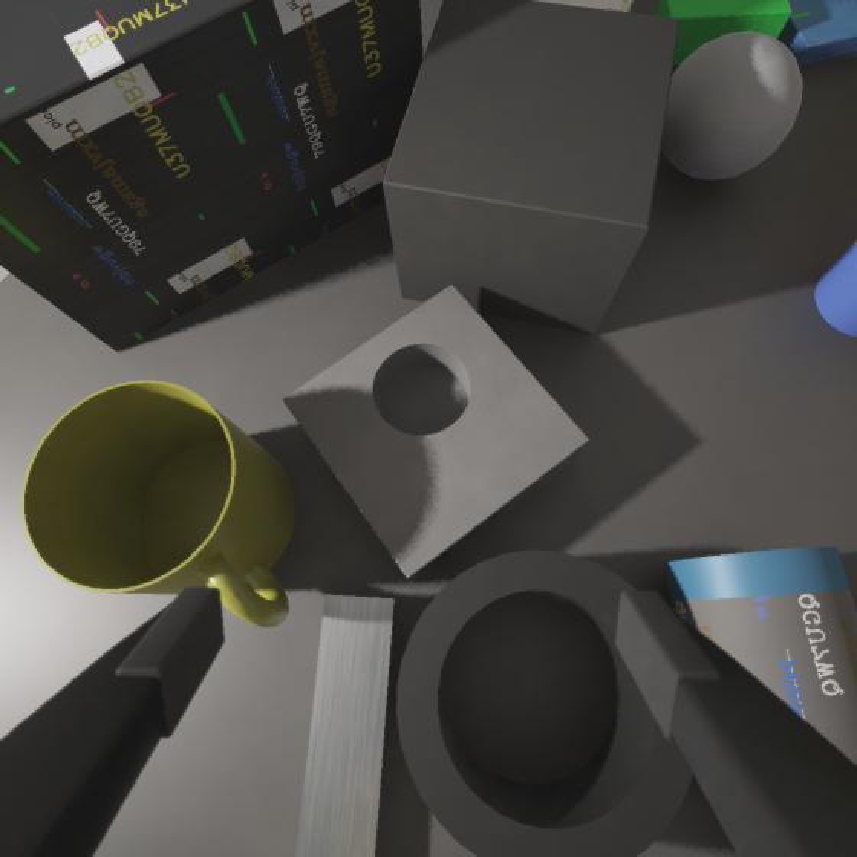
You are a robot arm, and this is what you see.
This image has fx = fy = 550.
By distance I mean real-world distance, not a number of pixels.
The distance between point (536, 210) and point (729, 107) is 13 cm.
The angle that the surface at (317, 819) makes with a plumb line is 90°.
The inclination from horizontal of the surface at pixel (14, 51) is 0°.
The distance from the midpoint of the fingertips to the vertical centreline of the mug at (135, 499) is 12 cm.
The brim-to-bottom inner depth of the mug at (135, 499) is 7 cm.
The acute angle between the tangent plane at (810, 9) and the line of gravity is 90°.
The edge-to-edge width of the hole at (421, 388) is 4 cm.
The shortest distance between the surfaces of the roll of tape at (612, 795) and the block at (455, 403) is 1 cm.
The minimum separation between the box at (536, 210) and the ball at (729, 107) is 1 cm.
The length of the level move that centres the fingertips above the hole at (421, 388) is 9 cm.
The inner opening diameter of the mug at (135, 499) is 7 cm.
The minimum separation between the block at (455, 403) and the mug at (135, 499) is 2 cm.
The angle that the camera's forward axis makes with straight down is 18°.
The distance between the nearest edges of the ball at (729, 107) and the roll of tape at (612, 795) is 22 cm.
